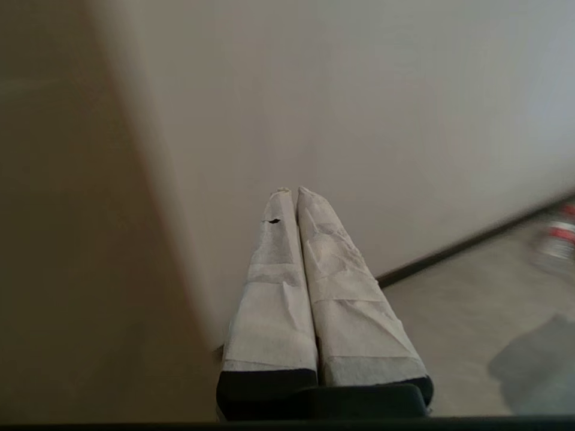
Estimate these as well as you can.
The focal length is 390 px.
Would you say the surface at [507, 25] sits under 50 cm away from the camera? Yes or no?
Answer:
no
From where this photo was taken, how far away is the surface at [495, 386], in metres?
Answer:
0.76 m
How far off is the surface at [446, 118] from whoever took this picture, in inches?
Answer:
26 in
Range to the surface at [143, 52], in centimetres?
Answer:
37 cm
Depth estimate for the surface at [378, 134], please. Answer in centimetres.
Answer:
62 cm
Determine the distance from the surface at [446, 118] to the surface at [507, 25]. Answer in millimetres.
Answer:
160 mm
